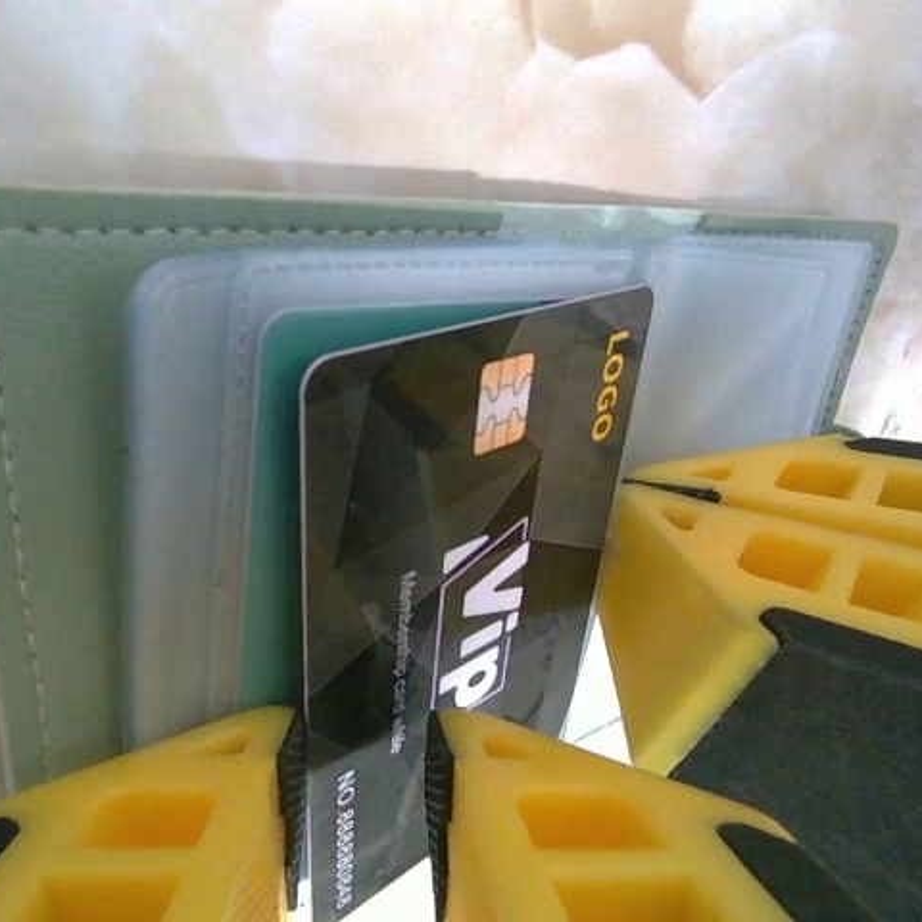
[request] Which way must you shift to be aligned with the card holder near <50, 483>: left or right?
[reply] left
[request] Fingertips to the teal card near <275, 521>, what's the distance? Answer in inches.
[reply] 1.3 in
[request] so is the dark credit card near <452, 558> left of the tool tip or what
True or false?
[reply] false
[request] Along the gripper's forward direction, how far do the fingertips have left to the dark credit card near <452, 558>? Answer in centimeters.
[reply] 0.8 cm
